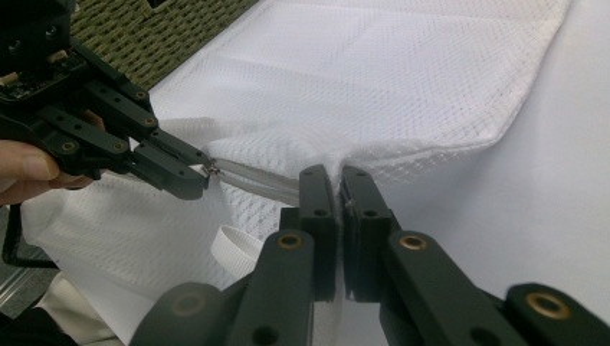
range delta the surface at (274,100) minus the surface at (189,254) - 9.3 cm
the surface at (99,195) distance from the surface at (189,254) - 13.0 cm
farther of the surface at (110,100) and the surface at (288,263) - The surface at (110,100)
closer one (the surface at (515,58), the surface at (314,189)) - The surface at (314,189)
